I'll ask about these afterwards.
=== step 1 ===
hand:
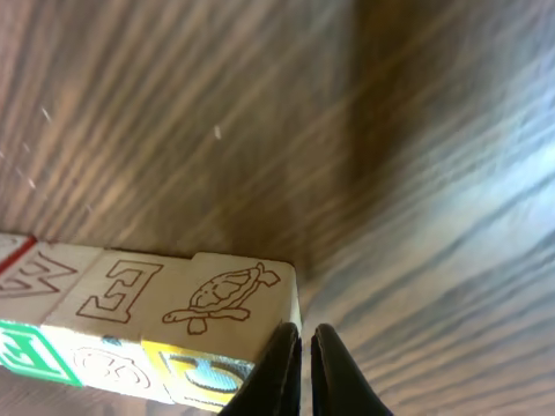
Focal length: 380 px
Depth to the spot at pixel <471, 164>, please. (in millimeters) 72 mm
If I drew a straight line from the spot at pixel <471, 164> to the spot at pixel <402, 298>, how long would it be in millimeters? 43 mm
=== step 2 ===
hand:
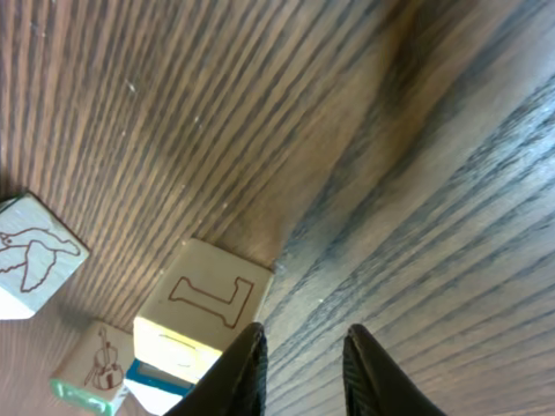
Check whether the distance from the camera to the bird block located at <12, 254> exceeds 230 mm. no
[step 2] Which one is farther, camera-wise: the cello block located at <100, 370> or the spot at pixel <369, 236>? the cello block located at <100, 370>
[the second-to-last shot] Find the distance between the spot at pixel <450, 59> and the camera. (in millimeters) 63 mm
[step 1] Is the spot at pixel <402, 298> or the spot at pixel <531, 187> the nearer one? the spot at pixel <531, 187>
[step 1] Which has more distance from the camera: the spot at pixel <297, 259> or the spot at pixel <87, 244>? the spot at pixel <87, 244>
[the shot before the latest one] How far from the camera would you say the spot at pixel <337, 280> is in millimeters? 102 mm
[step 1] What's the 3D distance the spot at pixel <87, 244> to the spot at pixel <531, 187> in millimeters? 125 mm
